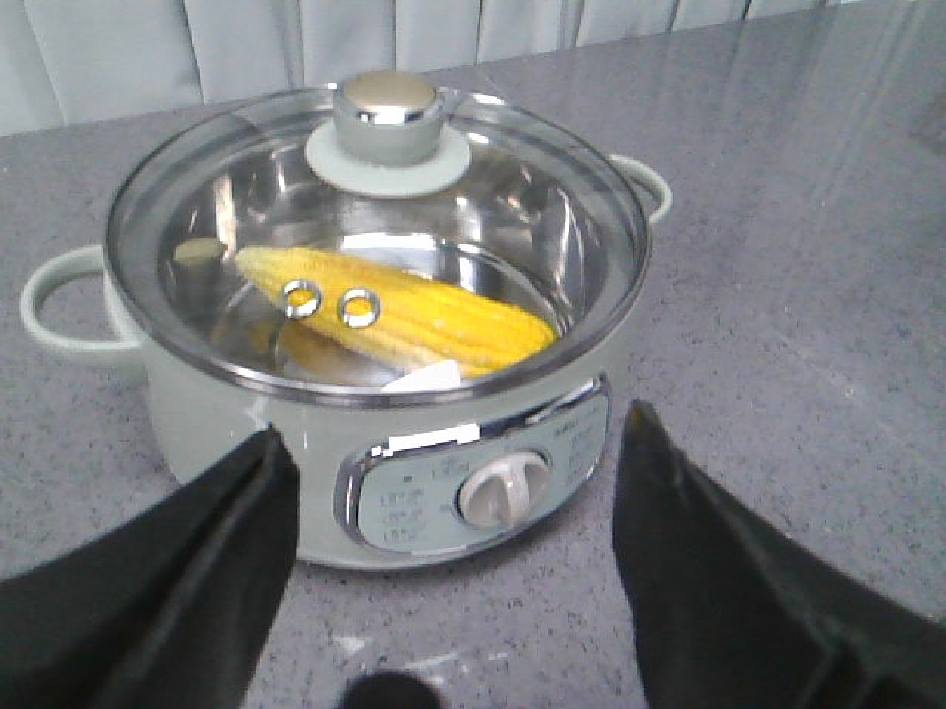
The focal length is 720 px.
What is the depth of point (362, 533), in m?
0.282
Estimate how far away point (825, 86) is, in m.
0.777
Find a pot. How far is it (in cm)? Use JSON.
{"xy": [429, 461], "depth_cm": 25.9}
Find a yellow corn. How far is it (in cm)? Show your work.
Pixel: (432, 321)
Endpoints: (377, 360), (403, 270)
Apparent size = √((403 - 377)² + (360 - 270)²) = 94 px
Physical size ≈ 4.7 cm
Depth = focal length · physical size / apparent size = 720 · 4.7 / 94 = 36.0 cm
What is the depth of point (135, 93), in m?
0.634
